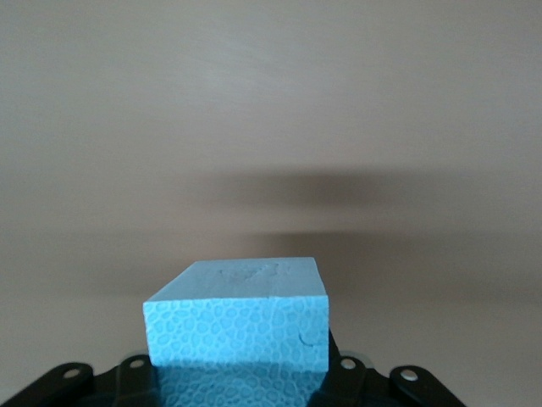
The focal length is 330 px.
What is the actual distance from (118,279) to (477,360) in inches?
13.59

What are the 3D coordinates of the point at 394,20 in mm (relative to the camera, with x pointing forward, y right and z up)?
(234, 87, 134)

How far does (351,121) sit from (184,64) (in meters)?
0.135

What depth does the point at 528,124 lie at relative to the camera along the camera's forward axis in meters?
0.249

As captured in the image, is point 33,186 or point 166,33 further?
point 33,186

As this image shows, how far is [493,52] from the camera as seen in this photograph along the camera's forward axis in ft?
0.777

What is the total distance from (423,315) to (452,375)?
0.073m

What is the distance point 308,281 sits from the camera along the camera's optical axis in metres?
0.127

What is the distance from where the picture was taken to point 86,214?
284 mm

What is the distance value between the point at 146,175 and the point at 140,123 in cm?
4.3

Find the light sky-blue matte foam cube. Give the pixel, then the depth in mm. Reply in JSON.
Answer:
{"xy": [237, 317], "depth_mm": 107}

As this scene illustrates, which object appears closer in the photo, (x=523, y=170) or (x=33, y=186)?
(x=523, y=170)

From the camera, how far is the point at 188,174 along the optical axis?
27.1 cm

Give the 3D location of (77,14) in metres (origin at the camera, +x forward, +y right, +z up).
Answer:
(0.241, -0.145, 0.142)

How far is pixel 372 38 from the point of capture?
0.238m

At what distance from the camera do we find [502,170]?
26.0cm

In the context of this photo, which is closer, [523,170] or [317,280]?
[317,280]

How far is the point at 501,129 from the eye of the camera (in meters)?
0.251
